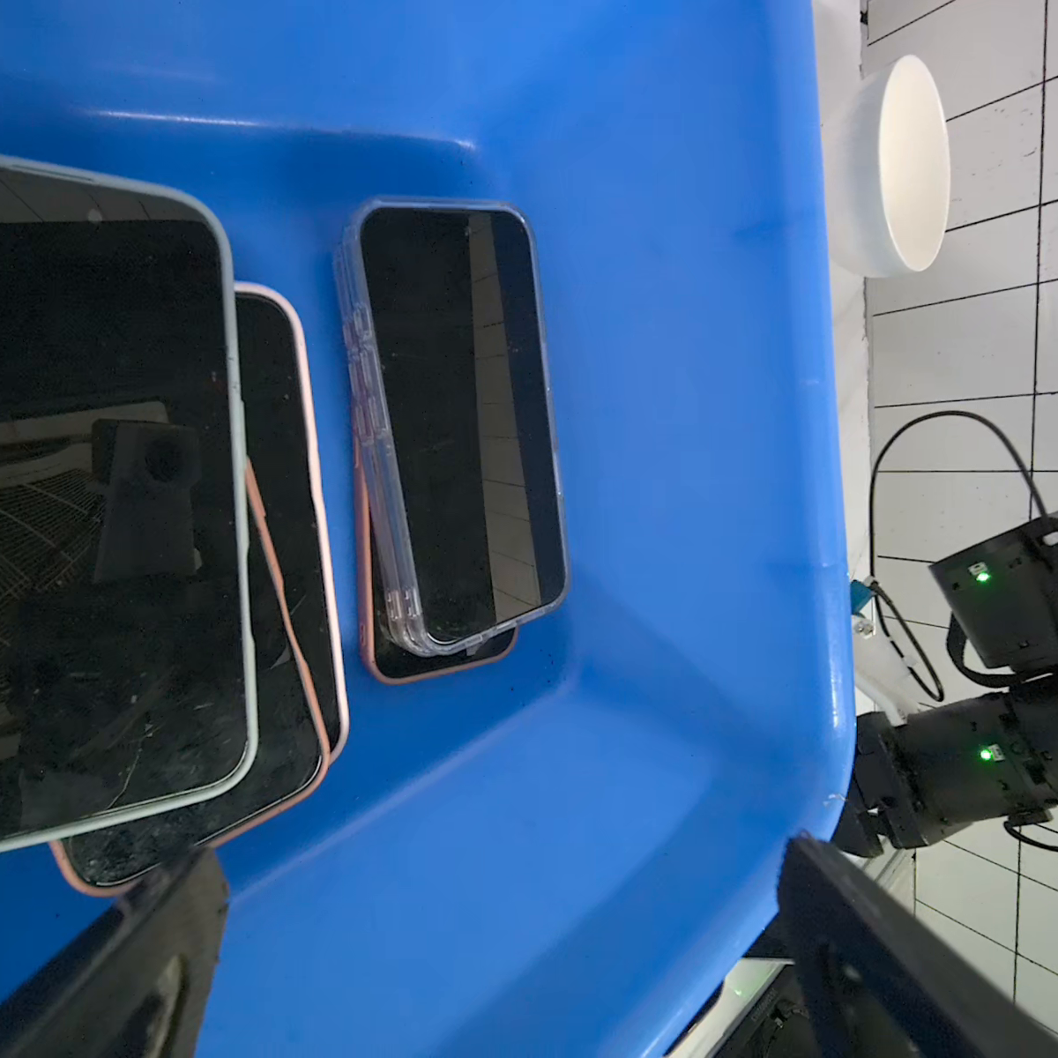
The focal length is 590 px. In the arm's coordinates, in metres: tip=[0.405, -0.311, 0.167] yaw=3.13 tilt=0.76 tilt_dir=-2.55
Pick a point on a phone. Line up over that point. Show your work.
Phone: pixel (40, 310)
Spot straight below the gripper: (256, 686)
Error right in the picture ≈ -0.050 m
Error up in the picture ≈ 0.096 m
Picture right, in the arm's axes = (cos(yaw), sin(yaw)) = (cos(3.13), sin(3.13)) = (-1.000, 0.012)
Picture up, in the arm's axes = (-sin(yaw), cos(yaw)) = (-0.012, -1.000)
Move = error right * picture right + error up * picture up = -0.050 * (-1.000, 0.012) + 0.096 * (-0.012, -1.000) = (0.049, -0.097) m
Goal = tip + move = (0.405, -0.311) + (0.049, -0.097) = (0.454, -0.408) m
Length of the move = sqrt(0.049^2 + (-0.097)^2) = 0.109 m
Lined up to begin with (within 0.02 m)? 0.109 >= 0.02, so no
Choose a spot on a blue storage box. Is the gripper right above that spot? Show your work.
Blue storage box: pixel (510, 890)
Spot straight below the gripper: (256, 686)
Error right in the picture ≈ 0.080 m
Error up in the picture ≈ -0.080 m
Picture right, in the arm's axes = (cos(yaw), sin(yaw)) = (cos(3.13), sin(3.13)) = (-1.000, 0.012)
Picture up, in the arm's axes = (-sin(yaw), cos(yaw)) = (-0.012, -1.000)
Move = error right * picture right + error up * picture up = 0.080 * (-1.000, 0.012) + (-0.080) * (-0.012, -1.000) = (-0.079, 0.081) m
Goal = tip + move = (0.405, -0.311) + (-0.079, 0.081) = (0.326, -0.230) m
Length of the move = sqrt((-0.079)^2 + 0.081^2) = 0.113 m
Lined up (within 0.02 m)? 0.113 >= 0.02, so no
